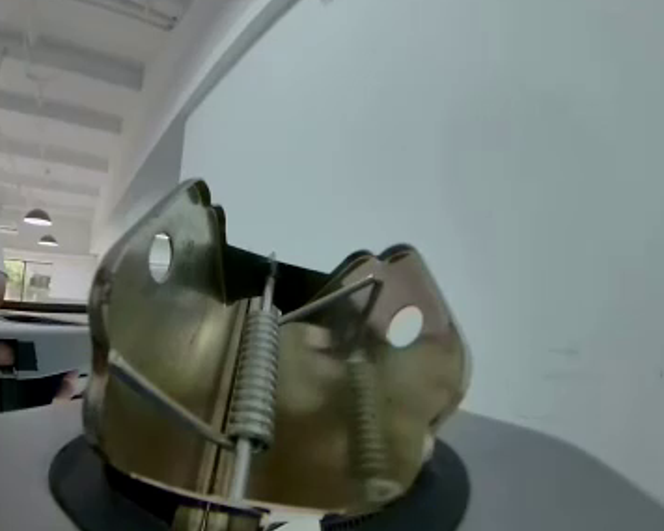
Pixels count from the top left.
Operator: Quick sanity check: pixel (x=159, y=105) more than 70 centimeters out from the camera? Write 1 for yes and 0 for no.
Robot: 1
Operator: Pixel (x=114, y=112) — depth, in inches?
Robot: 108.4 inches
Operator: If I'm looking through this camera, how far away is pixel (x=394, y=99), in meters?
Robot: 0.510 meters
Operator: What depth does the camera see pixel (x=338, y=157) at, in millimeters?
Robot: 594 millimeters
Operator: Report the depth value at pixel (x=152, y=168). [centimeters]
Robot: 178.0 centimeters
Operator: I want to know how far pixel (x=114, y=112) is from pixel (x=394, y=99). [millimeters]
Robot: 4136 millimeters
